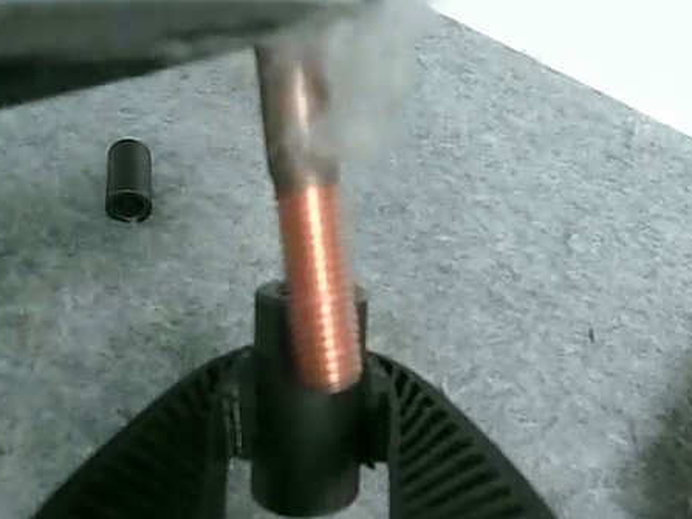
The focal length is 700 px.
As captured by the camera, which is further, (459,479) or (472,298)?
(472,298)

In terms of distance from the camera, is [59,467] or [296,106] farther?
[59,467]

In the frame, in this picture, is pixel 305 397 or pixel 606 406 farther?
pixel 606 406

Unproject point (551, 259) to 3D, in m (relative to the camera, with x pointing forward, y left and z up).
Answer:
(0.312, -0.092, 0.000)

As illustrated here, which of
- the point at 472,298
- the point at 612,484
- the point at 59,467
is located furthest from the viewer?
the point at 472,298

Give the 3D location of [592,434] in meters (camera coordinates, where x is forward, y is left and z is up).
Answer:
(0.247, -0.086, -0.061)

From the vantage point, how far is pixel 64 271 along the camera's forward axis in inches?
9.94

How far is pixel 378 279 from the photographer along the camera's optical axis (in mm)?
281

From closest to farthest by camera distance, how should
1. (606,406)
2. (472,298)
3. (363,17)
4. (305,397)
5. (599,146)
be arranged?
(363,17), (305,397), (606,406), (472,298), (599,146)

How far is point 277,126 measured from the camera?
0.328 feet

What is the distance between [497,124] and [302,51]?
0.311m

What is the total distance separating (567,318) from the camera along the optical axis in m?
0.286

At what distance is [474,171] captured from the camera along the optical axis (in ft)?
1.146

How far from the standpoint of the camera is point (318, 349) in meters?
0.109

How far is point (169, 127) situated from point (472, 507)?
0.271 meters

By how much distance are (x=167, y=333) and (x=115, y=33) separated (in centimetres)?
18.5

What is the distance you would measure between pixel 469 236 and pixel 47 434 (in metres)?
0.188

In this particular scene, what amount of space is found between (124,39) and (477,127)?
12.87 inches

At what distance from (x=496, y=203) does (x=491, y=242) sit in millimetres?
30

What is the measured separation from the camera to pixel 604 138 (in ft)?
1.306

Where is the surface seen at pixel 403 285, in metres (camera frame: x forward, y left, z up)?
(0.281, -0.023, -0.011)

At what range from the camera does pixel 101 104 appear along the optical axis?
1.074ft

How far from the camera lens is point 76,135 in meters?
0.308
